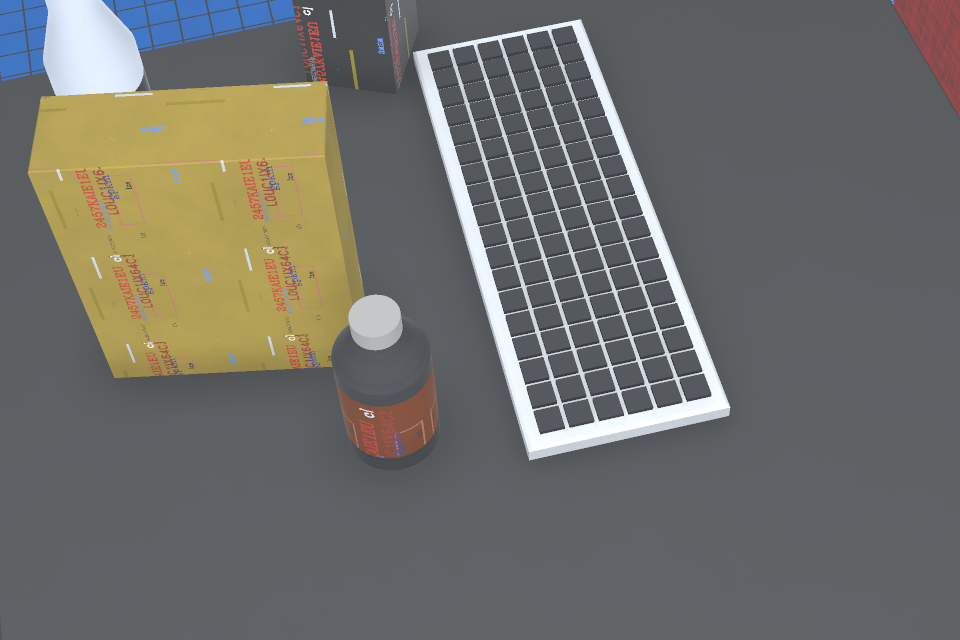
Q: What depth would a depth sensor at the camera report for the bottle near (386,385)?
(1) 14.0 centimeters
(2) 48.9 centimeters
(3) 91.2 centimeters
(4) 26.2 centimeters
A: 3
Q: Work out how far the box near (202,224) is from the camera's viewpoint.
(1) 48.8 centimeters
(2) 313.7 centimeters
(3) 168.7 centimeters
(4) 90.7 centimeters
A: 4
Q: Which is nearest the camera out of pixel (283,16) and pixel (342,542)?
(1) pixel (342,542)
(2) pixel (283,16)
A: 1
